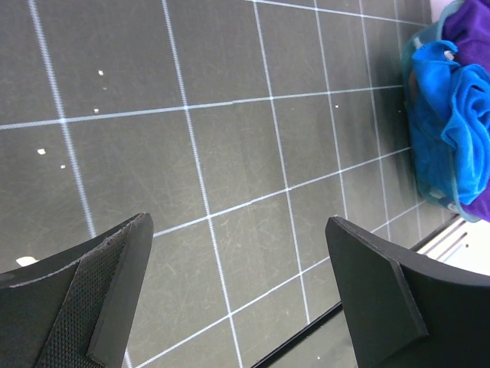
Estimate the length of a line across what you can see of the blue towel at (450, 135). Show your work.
Real size ≈ 23.1 cm
Edges: (450, 42), (450, 195)
Size in pixels = 195 - 42 = 153 px
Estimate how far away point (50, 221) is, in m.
0.223
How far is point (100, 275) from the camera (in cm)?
9.5
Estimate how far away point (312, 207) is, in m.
0.389
